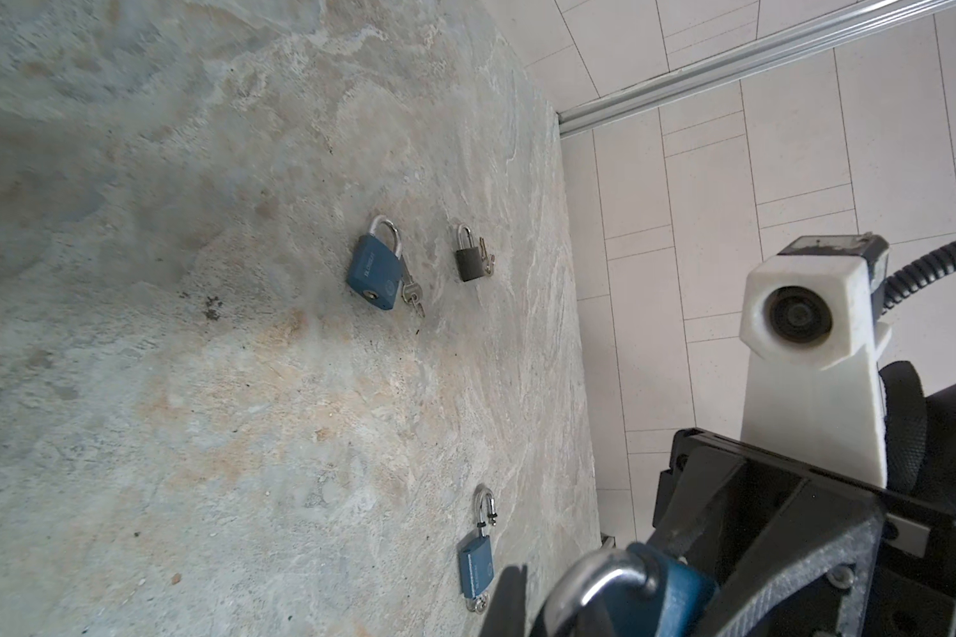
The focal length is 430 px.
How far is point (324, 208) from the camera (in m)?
0.27
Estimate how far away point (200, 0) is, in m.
0.22
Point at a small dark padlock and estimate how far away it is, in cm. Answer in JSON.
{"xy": [470, 261], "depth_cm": 41.2}
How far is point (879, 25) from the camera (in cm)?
62.7
